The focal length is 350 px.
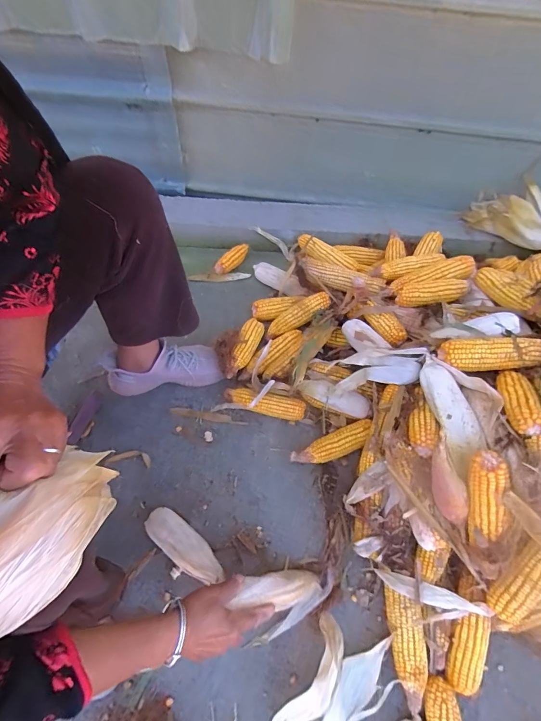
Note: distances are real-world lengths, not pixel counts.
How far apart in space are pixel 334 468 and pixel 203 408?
29.5cm

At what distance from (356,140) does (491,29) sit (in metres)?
0.32

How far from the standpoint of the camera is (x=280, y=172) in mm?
999

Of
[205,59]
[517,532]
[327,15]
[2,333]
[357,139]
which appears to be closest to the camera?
[2,333]

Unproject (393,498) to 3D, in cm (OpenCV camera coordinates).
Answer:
(20.4, 23.0, 58.9)

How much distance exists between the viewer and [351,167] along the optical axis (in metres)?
0.97

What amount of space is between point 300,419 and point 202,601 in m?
0.36

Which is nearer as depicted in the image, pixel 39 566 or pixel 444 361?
pixel 39 566

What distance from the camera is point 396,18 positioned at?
2.318 ft

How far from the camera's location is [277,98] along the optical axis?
0.84m

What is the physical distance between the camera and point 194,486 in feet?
2.21

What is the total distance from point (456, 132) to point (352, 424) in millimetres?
776

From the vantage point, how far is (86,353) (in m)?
0.81

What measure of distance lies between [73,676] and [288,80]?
110.2 cm

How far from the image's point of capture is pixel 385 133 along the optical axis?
892mm

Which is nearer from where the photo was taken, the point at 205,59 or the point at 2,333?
the point at 2,333

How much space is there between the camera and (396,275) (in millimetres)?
796

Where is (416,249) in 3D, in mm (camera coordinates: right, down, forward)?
(359, -275, 873)

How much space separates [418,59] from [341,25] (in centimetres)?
18.1

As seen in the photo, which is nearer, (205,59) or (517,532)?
(517,532)

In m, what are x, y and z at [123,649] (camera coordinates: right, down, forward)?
(-0.148, 0.291, 0.358)

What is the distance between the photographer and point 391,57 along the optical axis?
0.77 metres

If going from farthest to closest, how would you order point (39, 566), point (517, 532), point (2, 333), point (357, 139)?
point (357, 139) → point (517, 532) → point (2, 333) → point (39, 566)
